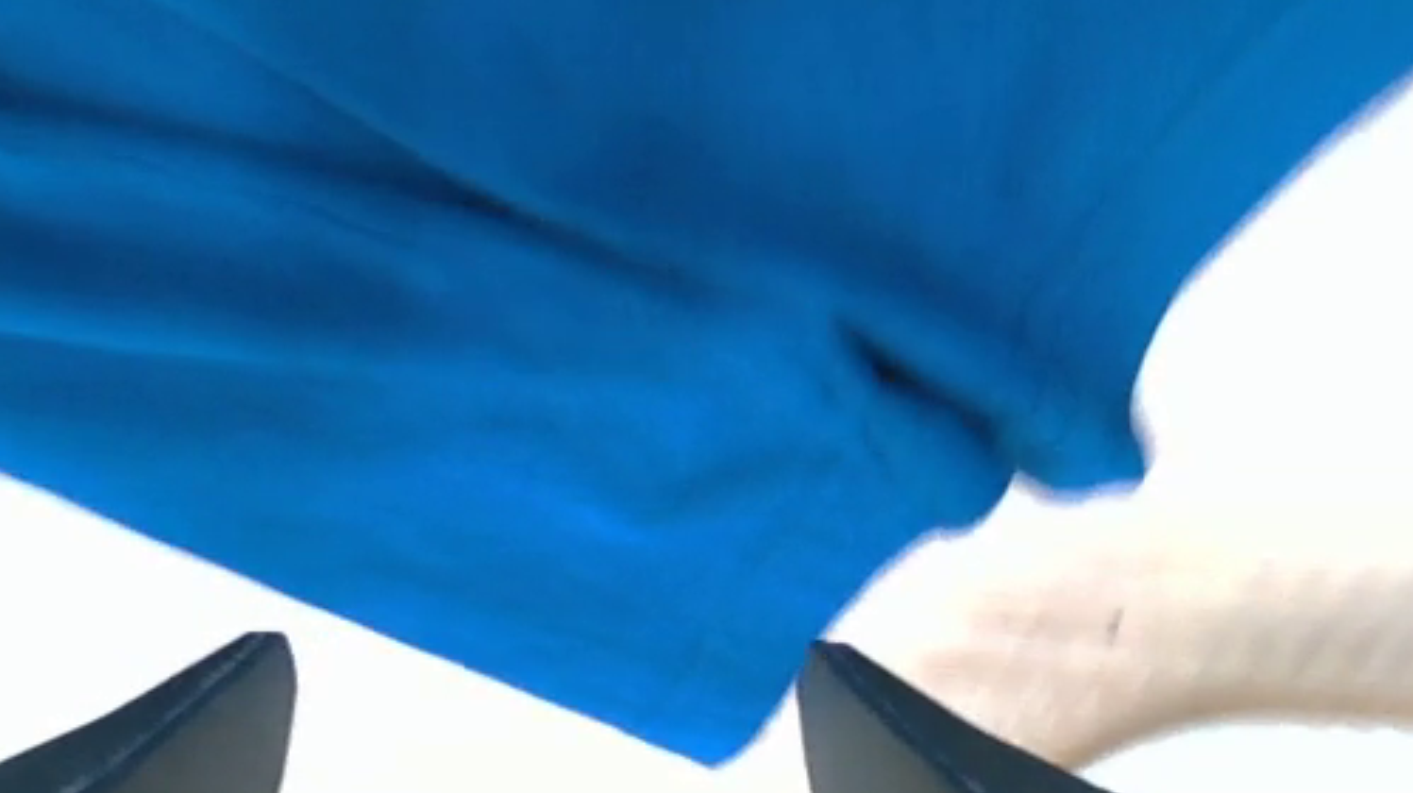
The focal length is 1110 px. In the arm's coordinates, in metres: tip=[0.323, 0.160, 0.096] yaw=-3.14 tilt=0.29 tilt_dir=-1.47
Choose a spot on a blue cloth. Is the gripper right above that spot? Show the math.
Blue cloth: at (539, 250)
Spot straight below the gripper: (558, 380)
Error right in the picture ≈ -0.004 m
Error up in the picture ≈ 0.027 m
Picture right, in the arm's axes = (cos(yaw), sin(yaw)) = (cos(-3.14), sin(-3.14)) = (-1.000, -0.002)
Picture up, in the arm's axes = (-sin(yaw), cos(yaw)) = (0.002, -1.000)
Move = error right × picture right + error up × picture up = -0.004 × (-1.000, -0.002) + 0.027 × (0.002, -1.000) = (0.004, -0.027) m
Target = tip + move = (0.323, 0.160) + (0.004, -0.027) = (0.327, 0.133) m
Length of the move = √(0.004² + (-0.027)²) = 0.027 m
Lined up (within 0.02 m)? 0.027 ≥ 0.02, so no
